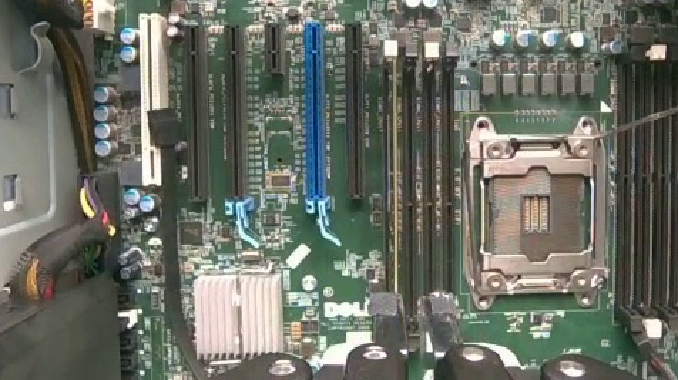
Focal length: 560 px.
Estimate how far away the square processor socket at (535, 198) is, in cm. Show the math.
Physical size ~ 8.4 cm
Edges: (535, 135), (535, 292)
Apparent size = 292 - 135 = 157 px
Distance from the camera = focal length * physical size / apparent size = 560 * 8.4 / 157 = 30.0 cm
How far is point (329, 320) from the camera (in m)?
0.30
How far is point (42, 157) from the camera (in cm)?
26.0
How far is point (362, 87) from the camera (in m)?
0.29
